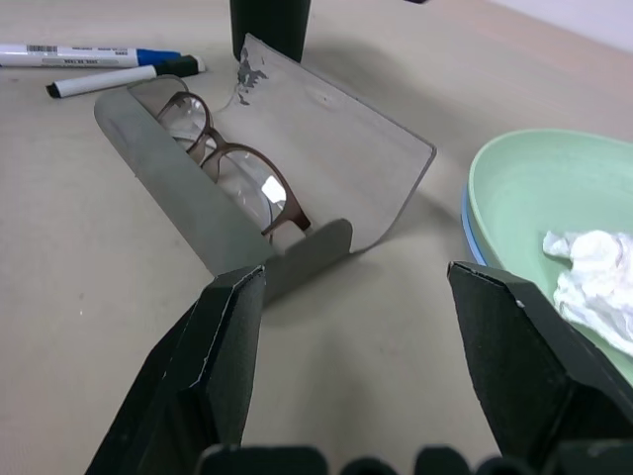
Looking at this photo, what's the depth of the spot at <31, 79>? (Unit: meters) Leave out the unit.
0.266
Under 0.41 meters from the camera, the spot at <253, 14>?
Yep.
